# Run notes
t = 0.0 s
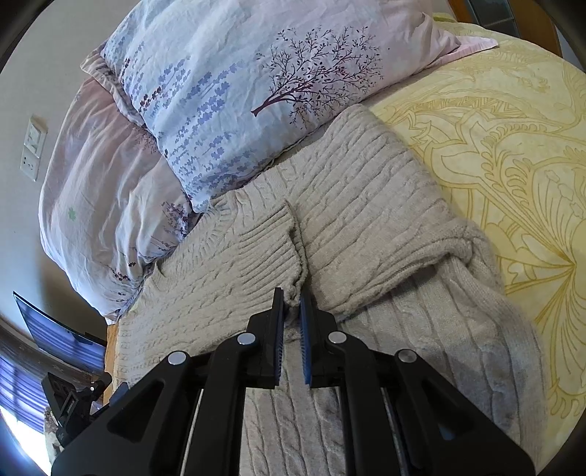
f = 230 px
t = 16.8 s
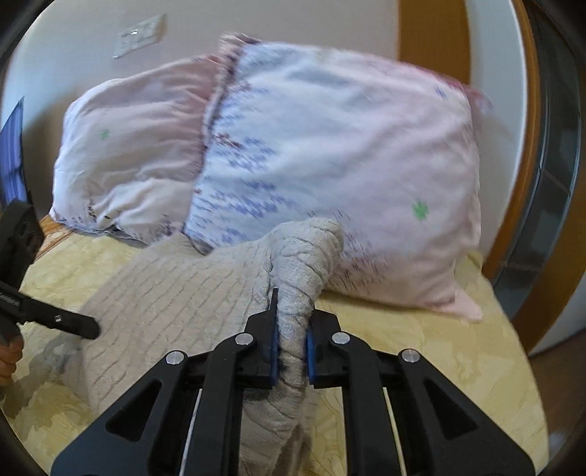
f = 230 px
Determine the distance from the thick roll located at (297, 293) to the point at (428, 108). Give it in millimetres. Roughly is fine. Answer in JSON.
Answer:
{"estimate_mm": 294}
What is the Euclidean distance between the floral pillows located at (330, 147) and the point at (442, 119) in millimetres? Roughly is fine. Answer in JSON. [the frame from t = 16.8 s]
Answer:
{"estimate_mm": 167}
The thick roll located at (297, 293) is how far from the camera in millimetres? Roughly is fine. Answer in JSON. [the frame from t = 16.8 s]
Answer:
{"estimate_mm": 104}
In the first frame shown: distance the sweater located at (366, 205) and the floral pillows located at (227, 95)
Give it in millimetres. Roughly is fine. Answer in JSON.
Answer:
{"estimate_mm": 175}
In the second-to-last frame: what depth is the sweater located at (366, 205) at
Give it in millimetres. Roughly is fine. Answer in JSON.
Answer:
{"estimate_mm": 120}
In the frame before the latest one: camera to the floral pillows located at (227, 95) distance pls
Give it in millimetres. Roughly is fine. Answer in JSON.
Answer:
{"estimate_mm": 186}
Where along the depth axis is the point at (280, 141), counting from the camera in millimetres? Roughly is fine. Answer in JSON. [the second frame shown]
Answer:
{"estimate_mm": 253}
